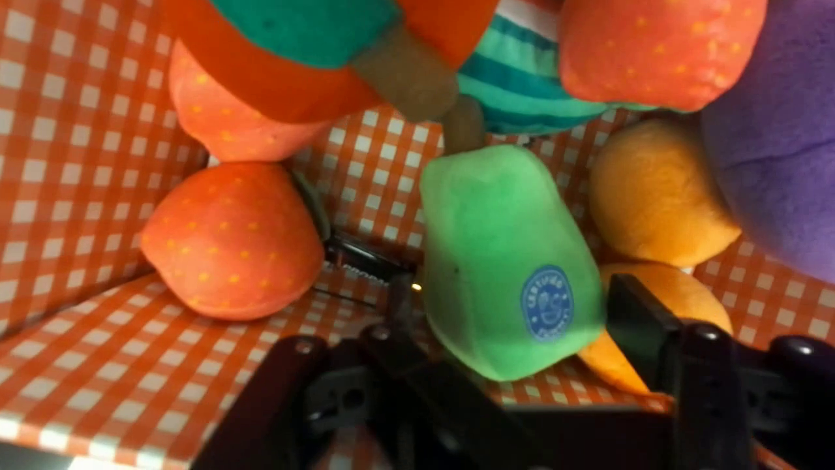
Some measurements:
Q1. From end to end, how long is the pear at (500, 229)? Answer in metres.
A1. About 0.076 metres.

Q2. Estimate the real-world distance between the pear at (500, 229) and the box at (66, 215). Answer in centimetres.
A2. It comes to 12.1 centimetres.

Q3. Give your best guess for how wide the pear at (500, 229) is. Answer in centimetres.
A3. Somewhere near 5.2 centimetres.

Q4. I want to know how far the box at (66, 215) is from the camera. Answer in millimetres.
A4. I'd say 129 millimetres.

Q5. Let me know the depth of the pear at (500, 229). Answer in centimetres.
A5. Roughly 14.7 centimetres from the viewpoint.

